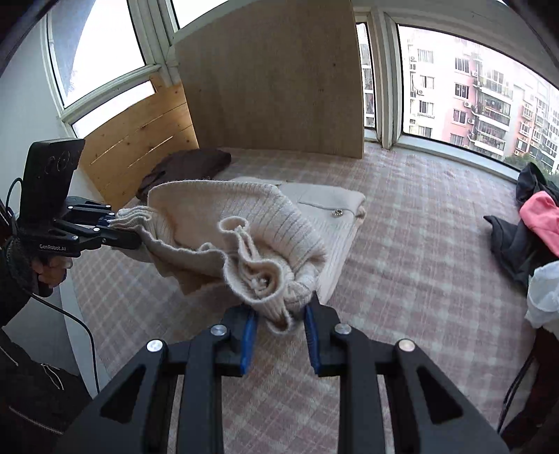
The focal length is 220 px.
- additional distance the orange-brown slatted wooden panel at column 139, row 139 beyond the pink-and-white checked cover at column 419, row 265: 31.5 cm
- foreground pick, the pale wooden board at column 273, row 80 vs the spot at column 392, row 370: the spot at column 392, row 370
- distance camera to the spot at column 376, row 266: 24.5 cm
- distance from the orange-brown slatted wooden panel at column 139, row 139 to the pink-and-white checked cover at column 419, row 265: 79.8 cm
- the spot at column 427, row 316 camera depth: 18.4 cm
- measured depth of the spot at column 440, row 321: 17.5 cm
